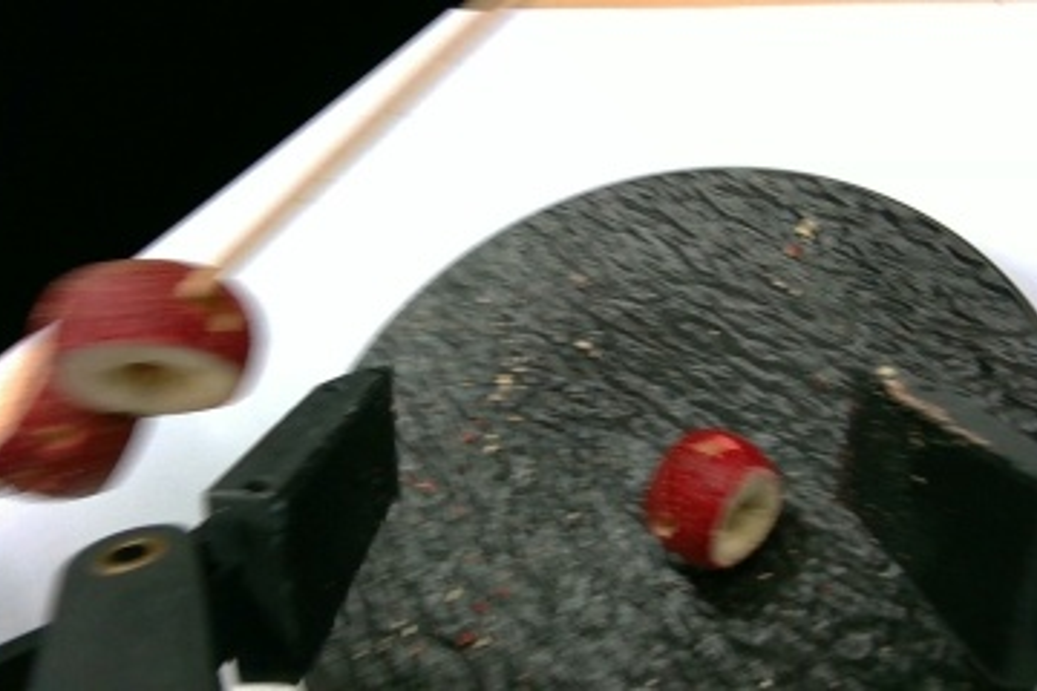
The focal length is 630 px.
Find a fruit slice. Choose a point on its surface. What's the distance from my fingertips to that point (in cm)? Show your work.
Where the fingertips would meet: pixel (615, 393), depth ~ 11.2 cm
Fruit slice: pixel (712, 499), depth ~ 13.2 cm
Ahead = object depth - fingertip depth = 13.2 - 11.2 = 2.0 cm
Right of the fingertips ~ 2.2 cm
Down from the fingertips ~ 2.4 cm
Straight-line distance = sqrt(ahead**2 + right**2 + down**2) = sqrt(2.0**2 + 2.2**2 + 2.4**2) = 3.8 cm
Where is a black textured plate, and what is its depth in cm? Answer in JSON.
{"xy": [687, 303], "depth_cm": 20.2}
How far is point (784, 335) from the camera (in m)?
0.180
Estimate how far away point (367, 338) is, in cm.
27.6
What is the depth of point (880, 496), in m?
0.090
